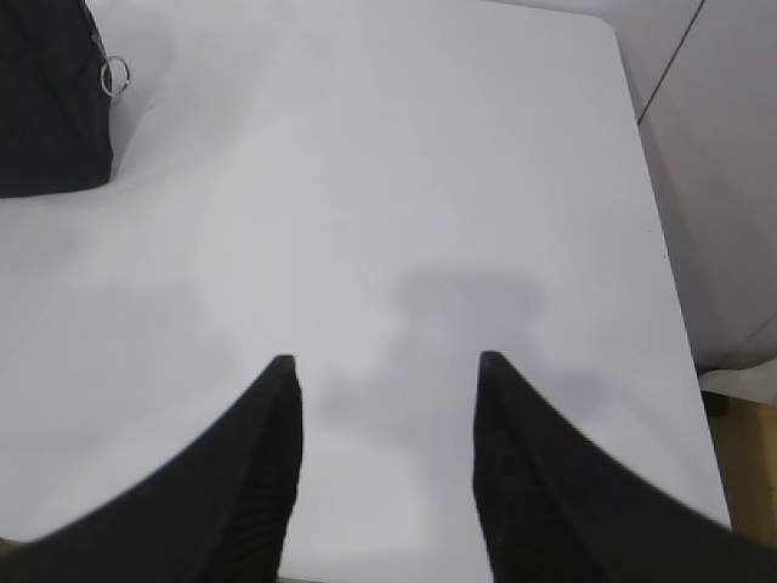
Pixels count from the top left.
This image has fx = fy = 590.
How far left or right should I steer the arm to line up with the bag near (57, 91)?
A. left 0.207 m
B. right 0.207 m
A.
In the robot's wrist image, does the tool tip move up or down to aim at the bag near (57, 91)?
A. up
B. down
A.
Along the direction of approach, how far does the bag near (57, 91) lie ahead of the tips?
A. 0.309 m
B. 0.566 m
C. 1.036 m
A.
